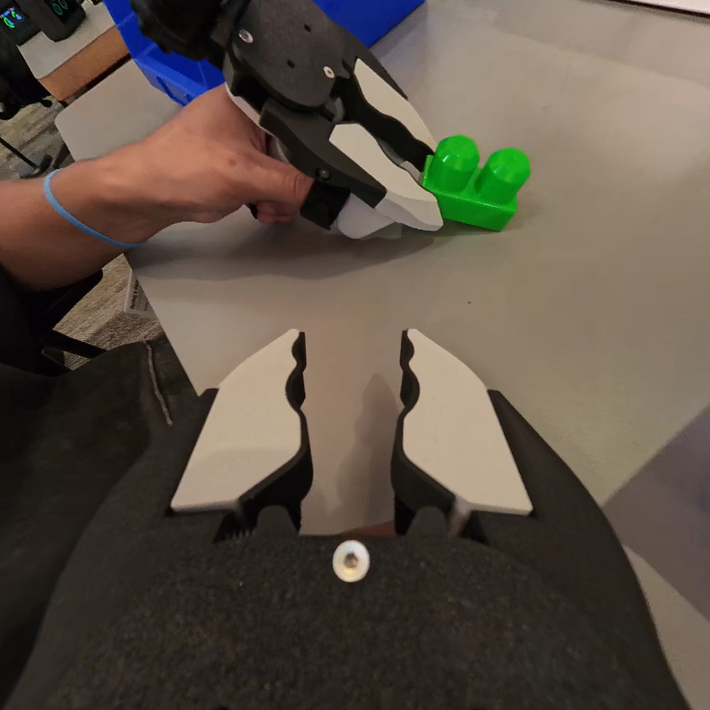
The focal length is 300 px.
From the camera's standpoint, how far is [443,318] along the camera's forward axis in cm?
19.7

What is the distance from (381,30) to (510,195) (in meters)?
0.294

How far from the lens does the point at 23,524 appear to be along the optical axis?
0.655 feet

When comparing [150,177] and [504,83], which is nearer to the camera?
[150,177]

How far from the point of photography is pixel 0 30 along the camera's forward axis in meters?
0.541

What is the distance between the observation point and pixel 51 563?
0.191 m

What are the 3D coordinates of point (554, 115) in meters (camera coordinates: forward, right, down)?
(0.234, 0.157, -0.188)

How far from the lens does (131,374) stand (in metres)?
0.308

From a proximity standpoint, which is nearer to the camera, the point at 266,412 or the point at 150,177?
the point at 266,412

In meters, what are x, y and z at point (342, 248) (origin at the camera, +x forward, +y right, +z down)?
(0.240, -0.010, -0.086)

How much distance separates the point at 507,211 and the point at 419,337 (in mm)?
132

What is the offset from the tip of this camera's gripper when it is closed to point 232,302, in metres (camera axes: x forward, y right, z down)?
(0.104, -0.101, -0.034)

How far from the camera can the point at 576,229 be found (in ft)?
0.645

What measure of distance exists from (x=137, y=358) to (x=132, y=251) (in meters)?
0.111

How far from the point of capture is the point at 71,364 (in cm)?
130.6

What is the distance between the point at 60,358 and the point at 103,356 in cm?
140.9

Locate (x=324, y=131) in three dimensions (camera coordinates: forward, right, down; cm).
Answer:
(15.3, -1.6, -11.5)

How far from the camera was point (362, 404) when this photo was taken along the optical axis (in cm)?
18.9

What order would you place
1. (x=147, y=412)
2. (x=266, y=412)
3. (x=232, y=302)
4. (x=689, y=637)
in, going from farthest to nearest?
(x=147, y=412)
(x=232, y=302)
(x=689, y=637)
(x=266, y=412)

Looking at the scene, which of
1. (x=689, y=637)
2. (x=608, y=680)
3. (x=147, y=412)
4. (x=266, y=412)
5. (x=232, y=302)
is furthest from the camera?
(x=147, y=412)

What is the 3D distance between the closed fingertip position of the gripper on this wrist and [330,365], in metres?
0.066

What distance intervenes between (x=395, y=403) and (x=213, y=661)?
0.152 metres

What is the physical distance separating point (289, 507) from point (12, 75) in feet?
7.800

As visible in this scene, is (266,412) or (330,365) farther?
(330,365)

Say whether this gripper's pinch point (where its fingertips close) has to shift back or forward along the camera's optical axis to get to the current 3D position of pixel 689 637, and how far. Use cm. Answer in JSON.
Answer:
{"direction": "back", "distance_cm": 2.2}

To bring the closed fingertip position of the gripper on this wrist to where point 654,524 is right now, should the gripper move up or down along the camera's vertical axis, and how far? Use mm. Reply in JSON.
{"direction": "down", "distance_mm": 87}

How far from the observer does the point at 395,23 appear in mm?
328
